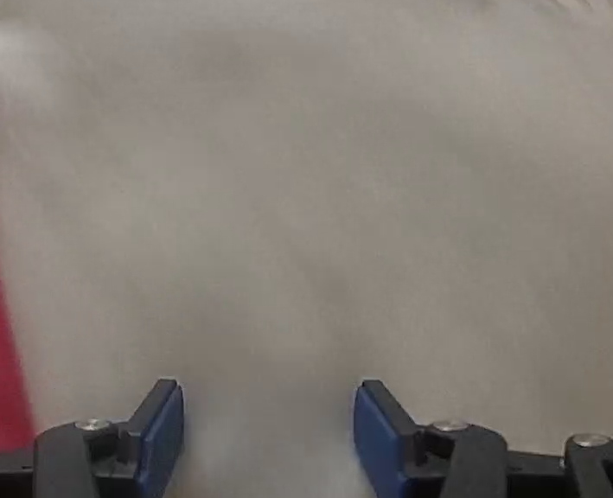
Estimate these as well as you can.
(1) Tell me if point <399, 299> is nearer to the camera than 38cm. Reply YES or NO.
Solution: YES
(2) Estimate, in the real 3D scene, the distance from point <437, 181> to point <568, 36>. (in cm)
Solution: 11.5cm
(3) Where along the depth axis is point <612, 394>, counting from the camera? (in cm)
Solution: 17.9cm
(4) Work out which of point <262, 268> and point <31, 420> is closer to the camera.
Solution: point <31, 420>
(5) What distance separates point <105, 164> from the camera? (in cm)
Solution: 20.5cm
(6) What distance is there between point <612, 394> and point <105, 164>? (in cm)
Solution: 17.7cm
